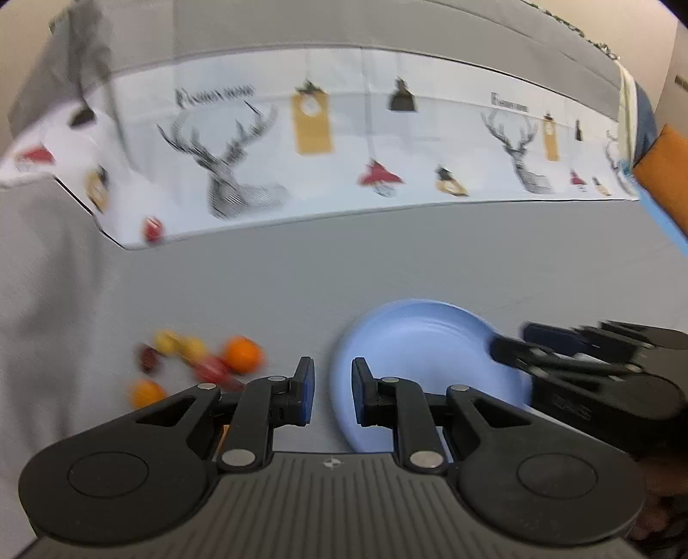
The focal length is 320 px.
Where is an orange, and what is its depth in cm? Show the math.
Pixel: (242, 356)
Edge pixels: (243, 336), (243, 373)
Apparent size = 373 - 336 = 37 px
Actual size ≈ 3.3 cm
Depth = focal length · actual size / apparent size = 320 · 3.3 / 37 = 28.5 cm
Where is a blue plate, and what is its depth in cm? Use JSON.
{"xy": [435, 344], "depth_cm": 32.4}
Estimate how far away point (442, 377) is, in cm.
30.0
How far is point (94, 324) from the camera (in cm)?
28.9
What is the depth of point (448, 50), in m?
0.475
